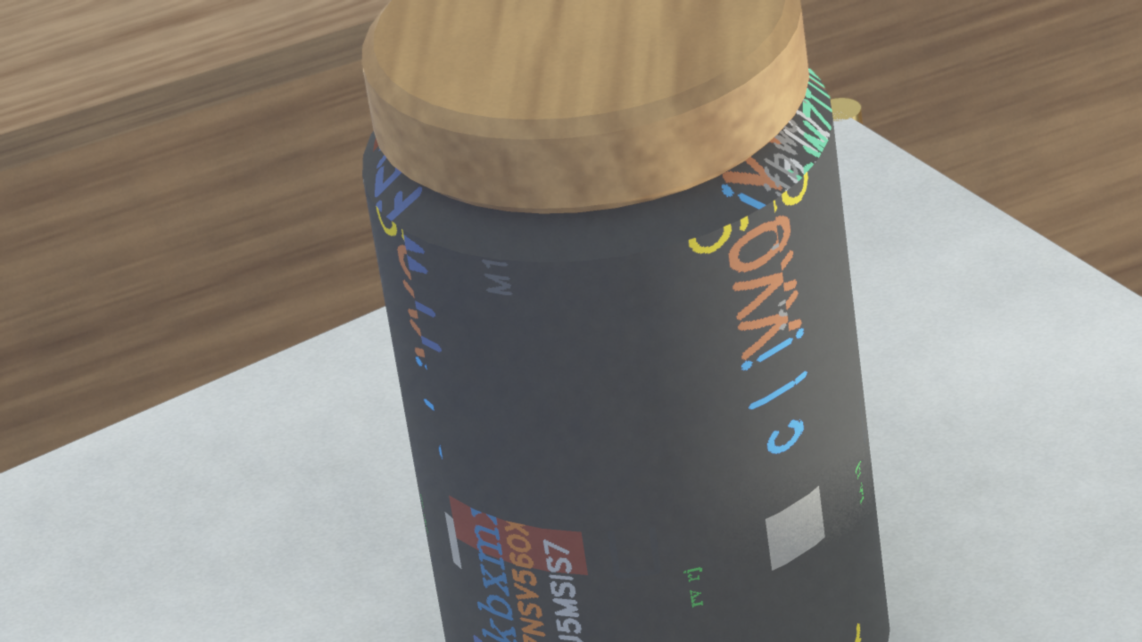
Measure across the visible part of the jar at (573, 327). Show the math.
Physical span ≈ 6.7 cm
Edges: (393, 348), (852, 297)
Span in pixels = √((852 - 393)² + (348 - 297)²) = 462 px
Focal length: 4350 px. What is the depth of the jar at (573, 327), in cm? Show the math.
Distance from the camera = focal length × physical span / span in pixels = 4350 × 6.7 / 462 = 63.1 cm
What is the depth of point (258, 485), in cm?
73.8
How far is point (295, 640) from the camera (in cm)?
69.9
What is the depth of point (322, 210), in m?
1.21
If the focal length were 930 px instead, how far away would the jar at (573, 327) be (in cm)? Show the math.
Distance from the camera = focal length × physical span / span in pixels = 930 × 6.7 / 462 = 13.5 cm
